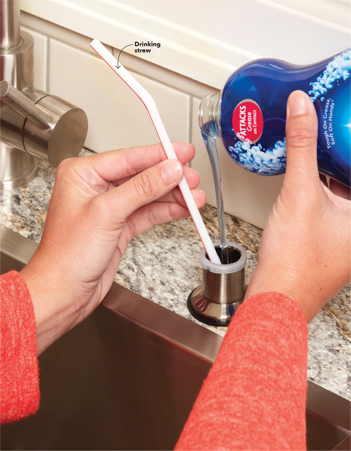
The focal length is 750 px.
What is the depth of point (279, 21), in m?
0.519
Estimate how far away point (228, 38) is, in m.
0.548
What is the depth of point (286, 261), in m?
0.421
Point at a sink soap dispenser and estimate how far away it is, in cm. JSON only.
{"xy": [219, 286], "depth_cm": 50.6}
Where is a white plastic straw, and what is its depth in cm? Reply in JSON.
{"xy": [164, 142], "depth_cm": 46.7}
